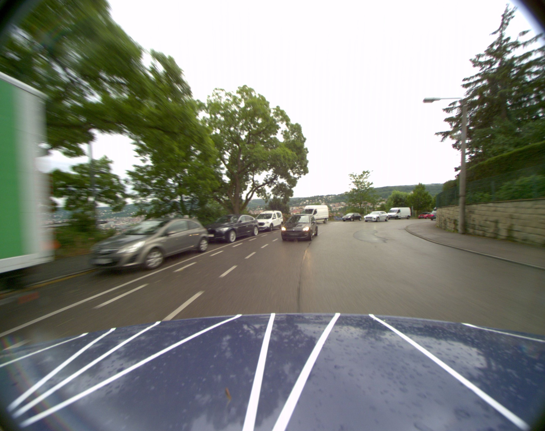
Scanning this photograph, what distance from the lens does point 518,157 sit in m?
8.68

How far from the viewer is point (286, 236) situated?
444 inches

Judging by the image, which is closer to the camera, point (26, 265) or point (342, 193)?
point (26, 265)

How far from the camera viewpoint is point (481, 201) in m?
10.5

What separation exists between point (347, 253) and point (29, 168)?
8.19 metres

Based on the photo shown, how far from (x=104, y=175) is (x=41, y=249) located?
10.8m

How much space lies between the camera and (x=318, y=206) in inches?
1031

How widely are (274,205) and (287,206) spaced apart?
8.63 ft

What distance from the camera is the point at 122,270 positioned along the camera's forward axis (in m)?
4.89

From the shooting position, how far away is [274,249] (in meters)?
8.42

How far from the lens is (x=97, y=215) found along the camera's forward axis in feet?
32.9

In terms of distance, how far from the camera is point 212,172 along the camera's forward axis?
13347mm

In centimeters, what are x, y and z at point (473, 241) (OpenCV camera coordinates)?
(927, 110, 887)

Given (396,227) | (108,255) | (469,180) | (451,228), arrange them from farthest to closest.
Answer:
1. (396,227)
2. (451,228)
3. (469,180)
4. (108,255)

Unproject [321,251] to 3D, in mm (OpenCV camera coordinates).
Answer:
(1910, 1365, 7679)

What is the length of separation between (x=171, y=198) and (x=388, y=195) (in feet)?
173

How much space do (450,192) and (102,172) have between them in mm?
22804

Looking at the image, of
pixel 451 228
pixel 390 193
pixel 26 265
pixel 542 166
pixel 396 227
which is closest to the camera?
pixel 26 265

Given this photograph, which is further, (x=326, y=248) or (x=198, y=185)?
(x=198, y=185)

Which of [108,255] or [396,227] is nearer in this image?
[108,255]

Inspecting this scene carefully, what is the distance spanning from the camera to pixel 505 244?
794 cm

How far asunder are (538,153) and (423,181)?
4406cm

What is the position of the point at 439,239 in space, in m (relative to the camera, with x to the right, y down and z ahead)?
(8.69, 1.15, 9.99)
